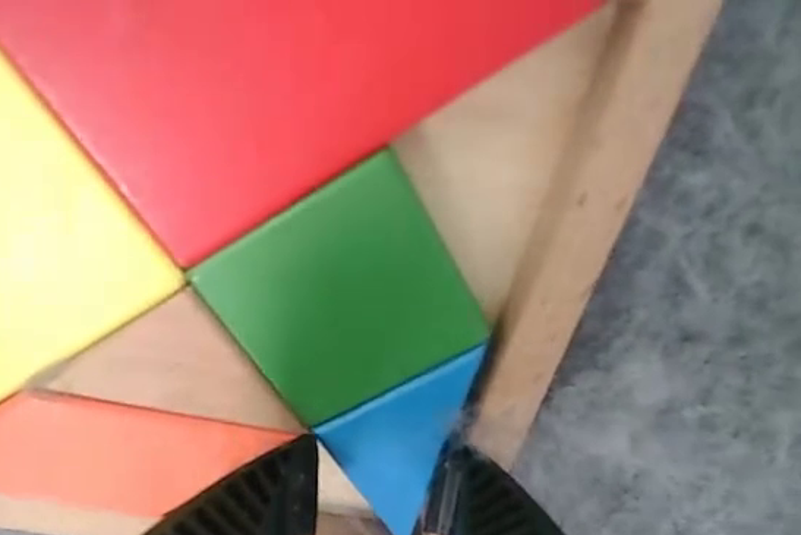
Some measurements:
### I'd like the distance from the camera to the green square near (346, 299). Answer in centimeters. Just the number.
11.4

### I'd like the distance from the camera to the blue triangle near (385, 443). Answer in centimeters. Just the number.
12.9

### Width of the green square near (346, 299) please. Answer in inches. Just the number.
1.6

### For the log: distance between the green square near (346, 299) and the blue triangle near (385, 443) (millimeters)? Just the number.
32

